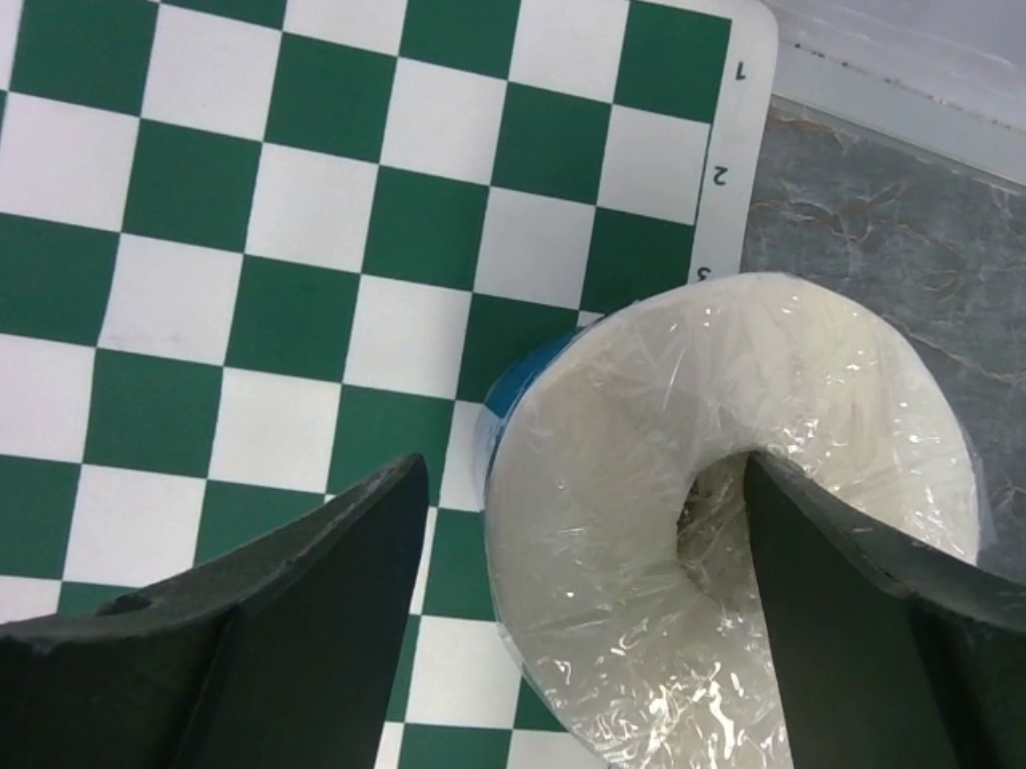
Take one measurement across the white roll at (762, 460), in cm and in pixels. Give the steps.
True span: about 10.6 cm
Edge pixels: (546, 703), (884, 323)
Span in the image = sqrt((884 - 546)^2 + (703 - 323)^2) = 509 px
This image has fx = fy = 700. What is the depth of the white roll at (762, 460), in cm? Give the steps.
Distance from the camera = focal length * true span / span in the image = 700 * 10.6 / 509 = 14.6 cm
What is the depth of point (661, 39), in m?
0.243
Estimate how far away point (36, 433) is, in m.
0.211
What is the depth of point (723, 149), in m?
0.248
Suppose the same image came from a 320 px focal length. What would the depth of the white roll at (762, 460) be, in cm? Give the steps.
Distance from the camera = focal length * true span / span in the image = 320 * 10.6 / 509 = 6.7 cm
